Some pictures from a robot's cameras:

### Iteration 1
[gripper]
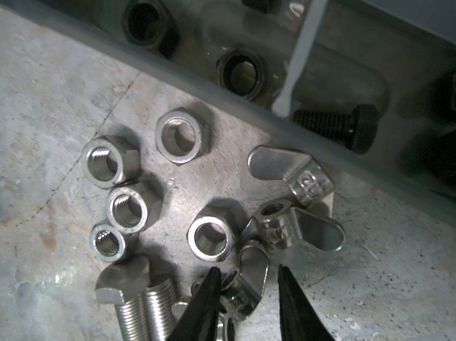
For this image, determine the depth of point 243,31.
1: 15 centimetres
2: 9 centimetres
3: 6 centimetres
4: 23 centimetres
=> 2
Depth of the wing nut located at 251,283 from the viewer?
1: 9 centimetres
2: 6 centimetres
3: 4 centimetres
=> 1

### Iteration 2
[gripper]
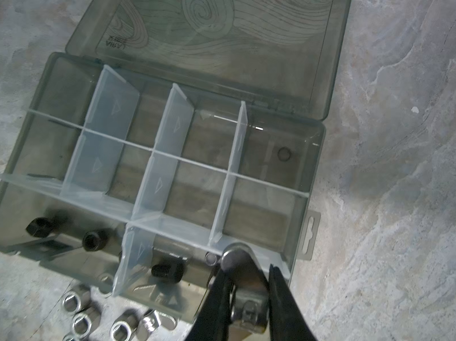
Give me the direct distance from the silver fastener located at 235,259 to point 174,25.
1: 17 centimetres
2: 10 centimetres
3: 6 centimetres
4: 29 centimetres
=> 4
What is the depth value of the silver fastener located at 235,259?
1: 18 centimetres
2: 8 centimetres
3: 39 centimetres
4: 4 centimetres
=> 2
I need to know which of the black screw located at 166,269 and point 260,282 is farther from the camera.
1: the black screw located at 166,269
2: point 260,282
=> 1

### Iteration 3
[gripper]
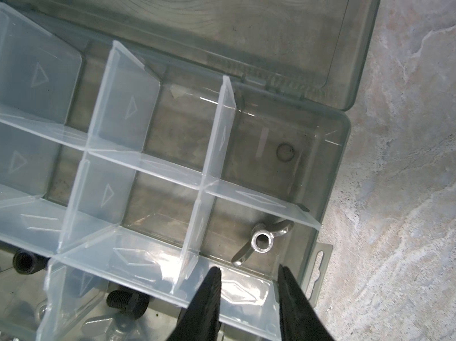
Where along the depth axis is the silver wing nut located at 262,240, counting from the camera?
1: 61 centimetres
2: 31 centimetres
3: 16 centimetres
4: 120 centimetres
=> 3
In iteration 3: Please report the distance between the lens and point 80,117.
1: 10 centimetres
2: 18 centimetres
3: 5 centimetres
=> 2
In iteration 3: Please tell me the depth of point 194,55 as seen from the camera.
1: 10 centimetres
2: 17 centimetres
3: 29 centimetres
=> 2
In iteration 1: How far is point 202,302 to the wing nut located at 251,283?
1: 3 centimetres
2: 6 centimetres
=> 1
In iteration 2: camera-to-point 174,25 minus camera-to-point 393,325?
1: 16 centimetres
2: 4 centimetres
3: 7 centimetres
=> 3
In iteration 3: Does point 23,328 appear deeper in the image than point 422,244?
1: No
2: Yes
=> 2
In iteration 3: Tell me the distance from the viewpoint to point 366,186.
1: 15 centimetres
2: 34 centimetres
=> 1
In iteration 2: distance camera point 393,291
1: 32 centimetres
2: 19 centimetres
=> 2
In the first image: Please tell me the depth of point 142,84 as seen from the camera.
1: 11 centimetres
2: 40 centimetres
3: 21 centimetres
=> 1
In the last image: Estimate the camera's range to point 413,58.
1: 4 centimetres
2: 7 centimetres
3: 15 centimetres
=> 3
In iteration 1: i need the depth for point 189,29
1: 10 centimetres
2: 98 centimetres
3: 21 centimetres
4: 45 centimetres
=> 1
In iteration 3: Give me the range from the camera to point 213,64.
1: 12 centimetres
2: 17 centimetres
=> 2
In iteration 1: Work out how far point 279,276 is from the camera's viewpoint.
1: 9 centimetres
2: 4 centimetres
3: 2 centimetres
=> 1
